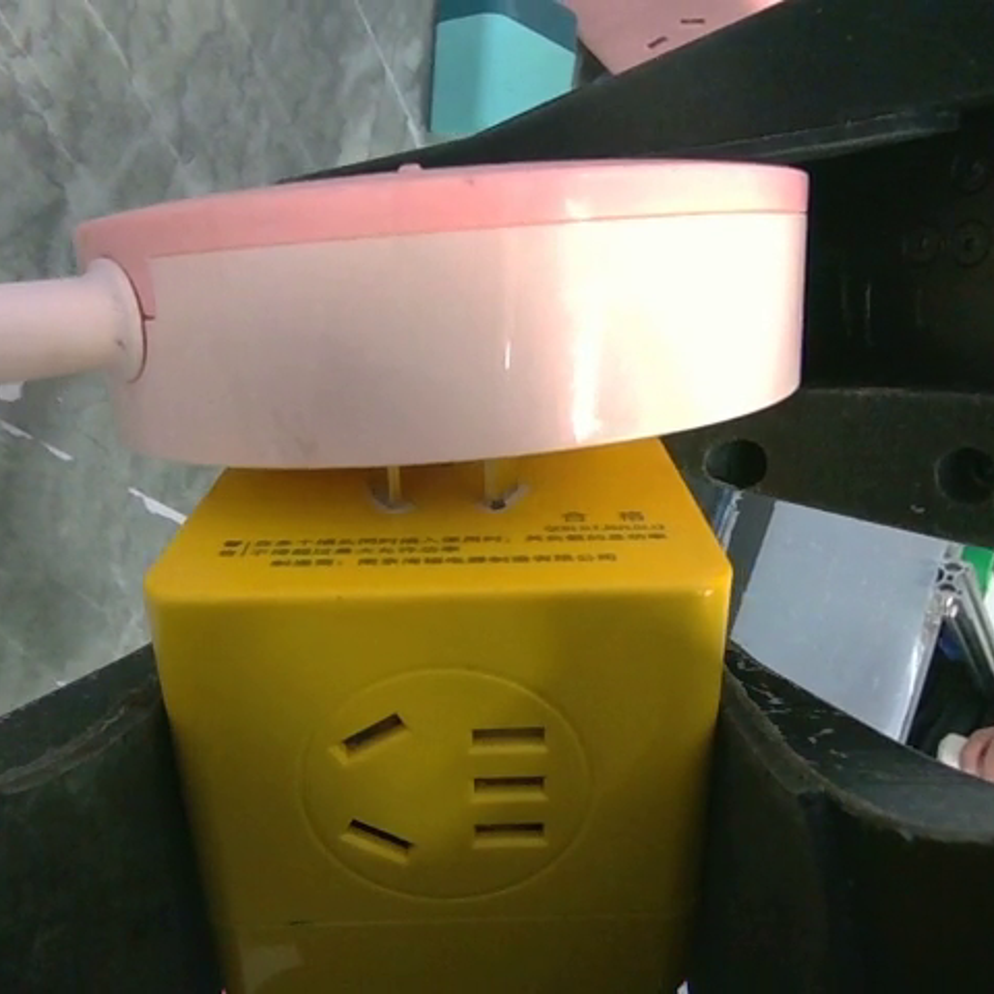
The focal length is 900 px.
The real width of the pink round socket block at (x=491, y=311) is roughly 2.8 cm.
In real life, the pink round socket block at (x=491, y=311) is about 7.2 cm long.
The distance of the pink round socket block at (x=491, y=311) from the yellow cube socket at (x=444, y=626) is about 3.2 cm.
